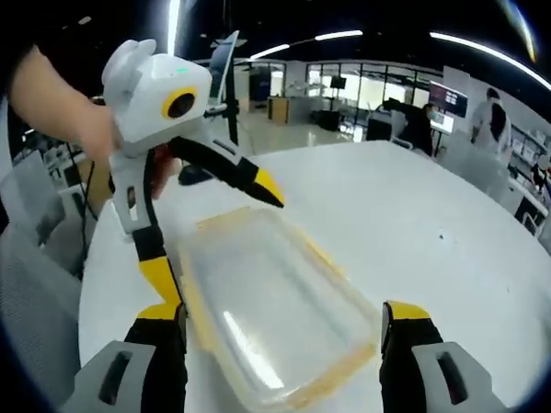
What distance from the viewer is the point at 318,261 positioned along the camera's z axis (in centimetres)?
24.3

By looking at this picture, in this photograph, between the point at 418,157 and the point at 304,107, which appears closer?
the point at 418,157

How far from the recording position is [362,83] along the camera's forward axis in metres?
3.902

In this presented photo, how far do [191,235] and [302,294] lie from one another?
18.7 cm

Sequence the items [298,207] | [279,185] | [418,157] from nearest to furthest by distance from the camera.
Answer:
1. [298,207]
2. [279,185]
3. [418,157]

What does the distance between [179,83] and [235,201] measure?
274 millimetres

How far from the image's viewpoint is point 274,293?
0.205 meters

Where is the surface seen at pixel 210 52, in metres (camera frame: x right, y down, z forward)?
(-1.918, -4.448, 4.093)

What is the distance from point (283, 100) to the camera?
417.9 cm

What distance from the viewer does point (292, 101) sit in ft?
13.620

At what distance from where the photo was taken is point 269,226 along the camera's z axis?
30.1 centimetres

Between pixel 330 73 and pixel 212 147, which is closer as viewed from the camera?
pixel 212 147

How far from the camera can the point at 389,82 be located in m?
3.511

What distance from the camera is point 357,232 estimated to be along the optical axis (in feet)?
0.956

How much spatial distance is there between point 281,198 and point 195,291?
14.9 cm

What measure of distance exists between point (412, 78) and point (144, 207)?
18.068 feet

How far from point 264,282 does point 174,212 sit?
0.735 feet

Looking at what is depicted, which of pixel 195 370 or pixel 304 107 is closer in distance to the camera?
pixel 195 370

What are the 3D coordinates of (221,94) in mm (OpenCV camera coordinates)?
(-156, -321, 475)

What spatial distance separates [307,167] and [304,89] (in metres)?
5.169

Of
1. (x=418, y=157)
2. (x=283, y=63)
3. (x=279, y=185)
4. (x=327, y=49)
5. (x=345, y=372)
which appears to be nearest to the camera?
(x=345, y=372)

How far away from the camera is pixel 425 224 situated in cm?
30.2

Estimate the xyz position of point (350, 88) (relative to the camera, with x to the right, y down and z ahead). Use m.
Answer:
(1.917, -3.081, 4.118)
